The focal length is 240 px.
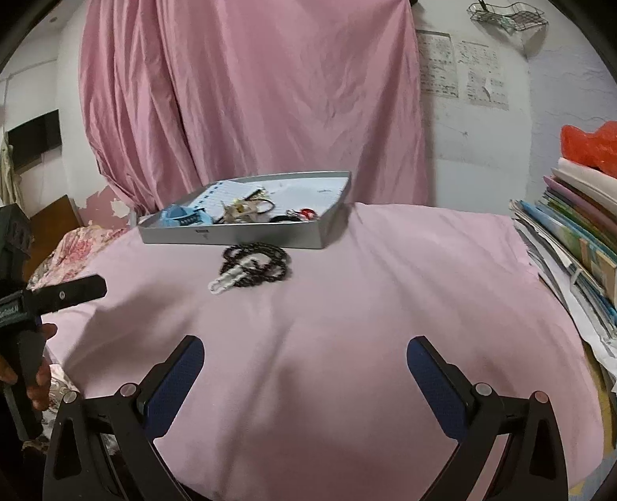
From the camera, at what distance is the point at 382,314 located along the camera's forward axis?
17.7cm

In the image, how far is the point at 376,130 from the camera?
0.724m

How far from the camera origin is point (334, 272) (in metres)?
0.232

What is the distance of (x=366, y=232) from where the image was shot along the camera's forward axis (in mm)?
292

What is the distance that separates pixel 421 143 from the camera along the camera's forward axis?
70.1 cm

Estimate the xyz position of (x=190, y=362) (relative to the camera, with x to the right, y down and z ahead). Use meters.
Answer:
(-0.050, 0.047, 0.086)

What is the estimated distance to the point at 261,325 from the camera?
18.4 cm

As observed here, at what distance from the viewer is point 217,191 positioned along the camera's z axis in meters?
0.508

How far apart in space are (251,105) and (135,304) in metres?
0.863

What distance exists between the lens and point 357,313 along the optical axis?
18.2 centimetres

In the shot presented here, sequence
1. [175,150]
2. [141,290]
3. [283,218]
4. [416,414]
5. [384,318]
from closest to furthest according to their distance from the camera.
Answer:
[416,414] → [384,318] → [141,290] → [283,218] → [175,150]

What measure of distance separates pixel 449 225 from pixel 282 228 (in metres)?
0.218

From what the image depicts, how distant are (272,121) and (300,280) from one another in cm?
79.8

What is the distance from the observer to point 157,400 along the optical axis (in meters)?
0.057

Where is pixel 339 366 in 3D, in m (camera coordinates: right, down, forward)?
(0.020, 0.074, 0.143)

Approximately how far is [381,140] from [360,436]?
0.836 metres

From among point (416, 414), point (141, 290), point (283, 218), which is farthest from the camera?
point (283, 218)

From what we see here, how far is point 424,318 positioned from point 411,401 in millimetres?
71

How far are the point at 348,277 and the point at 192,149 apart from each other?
91.9 cm

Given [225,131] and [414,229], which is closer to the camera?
[414,229]

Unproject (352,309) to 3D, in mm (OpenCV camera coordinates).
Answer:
(35, 46, 187)

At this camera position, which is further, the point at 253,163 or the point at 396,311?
the point at 253,163

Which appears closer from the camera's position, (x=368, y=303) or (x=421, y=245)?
(x=368, y=303)
